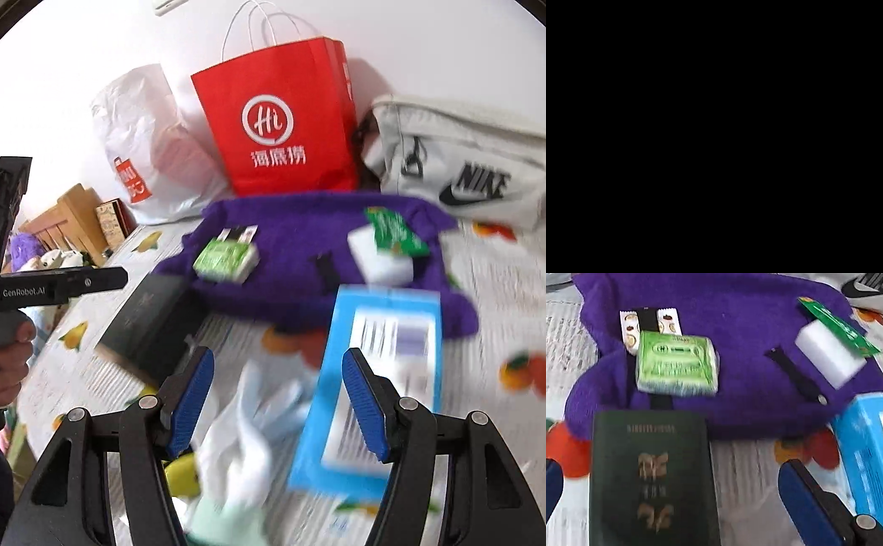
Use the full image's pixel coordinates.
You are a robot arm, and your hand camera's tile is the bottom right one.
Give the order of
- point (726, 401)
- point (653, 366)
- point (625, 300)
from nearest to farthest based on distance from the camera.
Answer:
point (653, 366), point (726, 401), point (625, 300)

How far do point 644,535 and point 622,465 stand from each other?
0.045 metres

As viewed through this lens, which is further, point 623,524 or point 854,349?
point 854,349

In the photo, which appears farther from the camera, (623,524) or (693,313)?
(693,313)

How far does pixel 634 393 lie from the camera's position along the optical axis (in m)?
0.253

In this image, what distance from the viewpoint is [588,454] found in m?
0.221

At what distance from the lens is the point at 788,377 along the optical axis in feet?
1.039

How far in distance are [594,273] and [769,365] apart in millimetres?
221

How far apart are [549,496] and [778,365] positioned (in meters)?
0.278

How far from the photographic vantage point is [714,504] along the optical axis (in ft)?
0.572

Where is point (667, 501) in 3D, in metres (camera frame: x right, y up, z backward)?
(-0.027, -0.055, -0.164)

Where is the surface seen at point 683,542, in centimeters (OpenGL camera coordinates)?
(-1.5, -7.8, -15.5)

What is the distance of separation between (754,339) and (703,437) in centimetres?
18.0

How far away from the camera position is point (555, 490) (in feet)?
0.314

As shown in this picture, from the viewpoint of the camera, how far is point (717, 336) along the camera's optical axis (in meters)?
0.318

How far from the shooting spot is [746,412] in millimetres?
240

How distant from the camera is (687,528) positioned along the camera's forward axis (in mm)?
160

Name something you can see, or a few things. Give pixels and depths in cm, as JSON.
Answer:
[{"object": "white sponge", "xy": [829, 348], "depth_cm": 31.7}, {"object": "purple towel", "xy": [723, 348], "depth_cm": 31.2}, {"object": "green packet", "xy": [837, 324], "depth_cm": 32.0}, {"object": "green tissue pack", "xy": [677, 365], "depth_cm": 24.7}, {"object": "dark green book", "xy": [653, 499], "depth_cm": 16.3}]
